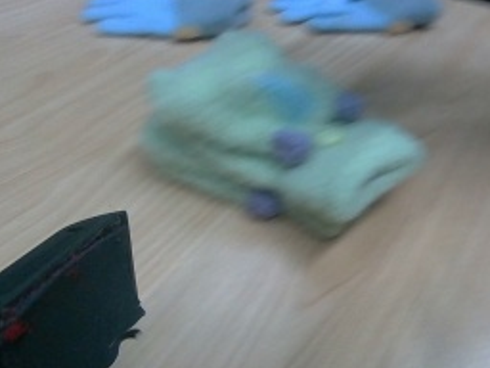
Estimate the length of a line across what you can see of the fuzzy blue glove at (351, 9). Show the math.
Actual span ≈ 13.9 cm
Opposite edges: (270, 7), (439, 12)
Span in pixels = √((439 − 270)² + (12 − 7)²) = 169 px
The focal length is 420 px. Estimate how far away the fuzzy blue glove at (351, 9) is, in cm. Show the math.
Depth = focal length × actual span / span in pixels = 420 × 13.9 / 169 = 34.5 cm
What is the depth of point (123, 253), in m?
0.085
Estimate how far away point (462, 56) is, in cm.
31.5
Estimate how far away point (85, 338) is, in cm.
7.3
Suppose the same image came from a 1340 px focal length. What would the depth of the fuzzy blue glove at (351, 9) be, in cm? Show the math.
Depth = focal length × actual span / span in pixels = 1340 × 13.9 / 169 = 110.2 cm
